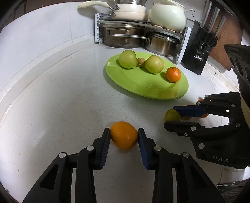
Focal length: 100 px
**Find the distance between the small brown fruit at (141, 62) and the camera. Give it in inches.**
9.2 in.

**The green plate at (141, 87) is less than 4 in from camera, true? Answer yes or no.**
No.

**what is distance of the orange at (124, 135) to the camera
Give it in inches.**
4.1 in.

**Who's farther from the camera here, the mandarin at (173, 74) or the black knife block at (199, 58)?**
The black knife block.

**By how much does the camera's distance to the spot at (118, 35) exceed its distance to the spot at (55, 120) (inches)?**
5.2 in.

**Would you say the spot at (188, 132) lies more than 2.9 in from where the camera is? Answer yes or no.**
Yes.

